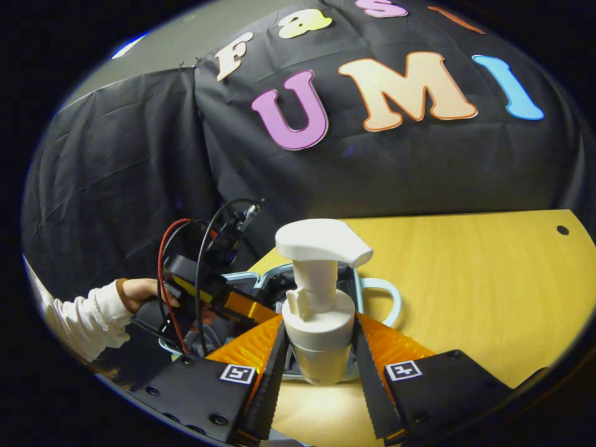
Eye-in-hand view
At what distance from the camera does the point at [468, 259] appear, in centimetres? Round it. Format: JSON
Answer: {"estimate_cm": 35}
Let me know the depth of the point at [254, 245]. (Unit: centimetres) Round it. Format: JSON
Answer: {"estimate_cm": 118}
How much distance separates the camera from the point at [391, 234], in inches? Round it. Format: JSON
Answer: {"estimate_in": 23}
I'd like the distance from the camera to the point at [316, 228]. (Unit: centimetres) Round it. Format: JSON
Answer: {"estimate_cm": 10}
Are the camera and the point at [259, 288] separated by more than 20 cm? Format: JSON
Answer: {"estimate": true}
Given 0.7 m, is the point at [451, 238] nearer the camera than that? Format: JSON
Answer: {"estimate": true}
